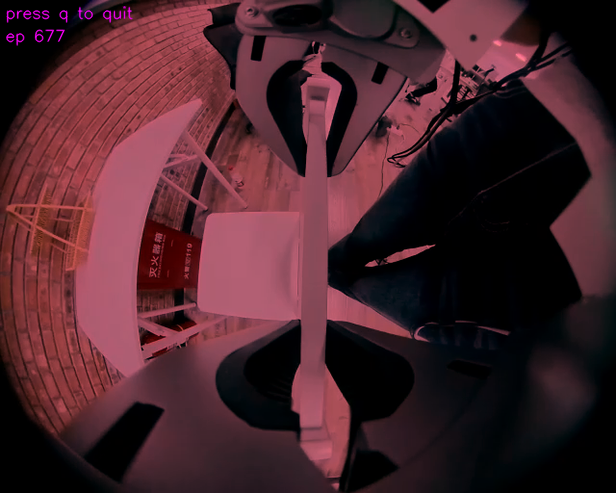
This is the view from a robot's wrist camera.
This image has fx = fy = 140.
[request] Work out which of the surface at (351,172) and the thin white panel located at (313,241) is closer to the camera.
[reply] The thin white panel located at (313,241).
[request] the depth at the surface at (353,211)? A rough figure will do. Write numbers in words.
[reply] One thousand two millimetres.
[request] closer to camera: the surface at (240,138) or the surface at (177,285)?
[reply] The surface at (177,285).
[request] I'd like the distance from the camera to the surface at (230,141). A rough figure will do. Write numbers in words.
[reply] One thousand one hundred three millimetres.
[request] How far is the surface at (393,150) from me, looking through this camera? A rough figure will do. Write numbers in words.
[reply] One thousand one hundred ten millimetres.
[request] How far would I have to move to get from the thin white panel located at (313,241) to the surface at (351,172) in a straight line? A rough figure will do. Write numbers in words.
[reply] One thousand one hundred seventy-two millimetres.
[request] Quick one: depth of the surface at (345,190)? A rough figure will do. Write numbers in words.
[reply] One thousand thirty-two millimetres.
